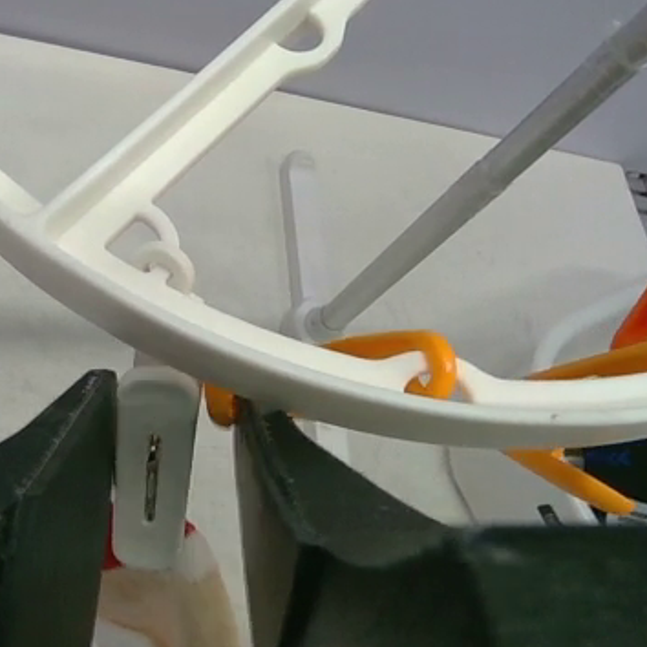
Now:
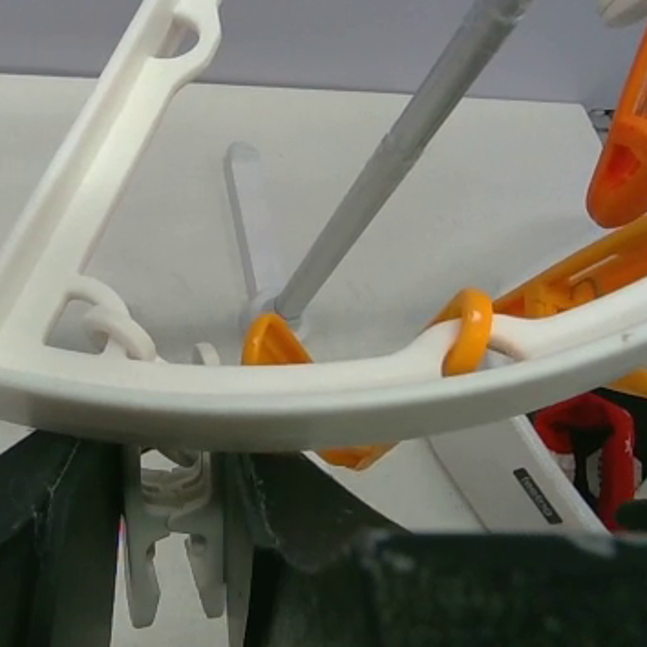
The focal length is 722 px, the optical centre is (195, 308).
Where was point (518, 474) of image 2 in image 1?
[542, 509]
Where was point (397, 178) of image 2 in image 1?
[480, 203]
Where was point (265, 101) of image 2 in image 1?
[325, 115]
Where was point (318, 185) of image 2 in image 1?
[367, 204]
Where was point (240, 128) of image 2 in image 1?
[298, 137]
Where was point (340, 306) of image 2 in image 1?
[377, 324]
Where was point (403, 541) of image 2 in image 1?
on the gripper
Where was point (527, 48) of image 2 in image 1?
hidden
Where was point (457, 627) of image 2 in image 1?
on the gripper
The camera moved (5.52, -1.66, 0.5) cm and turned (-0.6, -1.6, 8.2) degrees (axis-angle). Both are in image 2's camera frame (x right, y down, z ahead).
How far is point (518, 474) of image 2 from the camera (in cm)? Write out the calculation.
Match in image 1: (542, 509)
Lens distortion: small
With the camera's turn undone = (542, 509) rotated by (0.6, 1.6, -8.2) degrees = (591, 450)
Parallax in x = 591 - 518 = 73 px
Pixels from centre = 591 - 195 = 396 px
Depth = (focal length · move right - pixels from centre · move ahead) / parallax = (722 · 5.52 - 396 · 0.5) / 73 = (3985.44 - 198) / 73 = 3787.44 / 73 = 51.9 cm
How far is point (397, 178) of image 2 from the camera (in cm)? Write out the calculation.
Match in image 1: (480, 203)
Lens distortion: small
With the camera's turn undone = (480, 203) rotated by (0.6, 1.6, -8.2) degrees = (485, 152)
Parallax in x = 485 - 397 = 88 px
Pixels from centre = 485 - 195 = 290 px
Depth = (focal length · move right - pixels from centre · move ahead) / parallax = (722 · 5.52 - 290 · 0.5) / 88 = (3985.44 - 145) / 88 = 3840.44 / 88 = 43.6 cm
